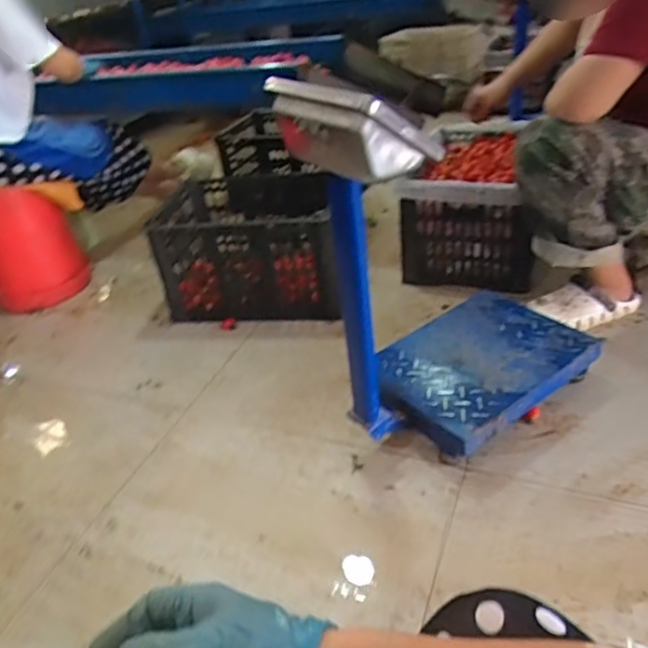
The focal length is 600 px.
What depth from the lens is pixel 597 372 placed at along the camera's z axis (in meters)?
1.173

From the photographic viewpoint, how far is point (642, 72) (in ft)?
3.753

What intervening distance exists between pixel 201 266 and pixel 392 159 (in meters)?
0.871

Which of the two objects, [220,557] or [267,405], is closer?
[220,557]

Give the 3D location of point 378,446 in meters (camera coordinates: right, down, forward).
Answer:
(0.103, 0.232, 1.129)

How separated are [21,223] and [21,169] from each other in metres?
0.176

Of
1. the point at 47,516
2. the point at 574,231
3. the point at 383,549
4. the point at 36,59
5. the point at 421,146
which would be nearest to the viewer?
the point at 421,146

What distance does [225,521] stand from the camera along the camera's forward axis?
103.0cm

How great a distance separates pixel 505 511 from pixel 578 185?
0.614 meters

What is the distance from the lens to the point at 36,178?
5.163 ft

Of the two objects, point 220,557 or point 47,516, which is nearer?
point 220,557

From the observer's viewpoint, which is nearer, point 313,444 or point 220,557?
point 220,557

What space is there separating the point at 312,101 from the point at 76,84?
1142 millimetres

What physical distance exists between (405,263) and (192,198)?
629 millimetres

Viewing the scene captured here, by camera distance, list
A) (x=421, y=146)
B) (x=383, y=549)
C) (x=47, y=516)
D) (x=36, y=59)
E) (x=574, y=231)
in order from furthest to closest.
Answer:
(x=36, y=59) > (x=574, y=231) > (x=47, y=516) > (x=383, y=549) > (x=421, y=146)

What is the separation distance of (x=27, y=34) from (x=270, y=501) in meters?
1.244

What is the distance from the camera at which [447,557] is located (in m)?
0.907

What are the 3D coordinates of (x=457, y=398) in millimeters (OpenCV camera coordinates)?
(243, 134, 1083)

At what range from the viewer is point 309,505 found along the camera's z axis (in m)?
1.037

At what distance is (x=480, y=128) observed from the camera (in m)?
1.699

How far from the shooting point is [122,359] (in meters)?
1.459

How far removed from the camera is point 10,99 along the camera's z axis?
1.473 metres

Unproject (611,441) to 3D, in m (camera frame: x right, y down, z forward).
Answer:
(0.518, 0.212, 1.076)
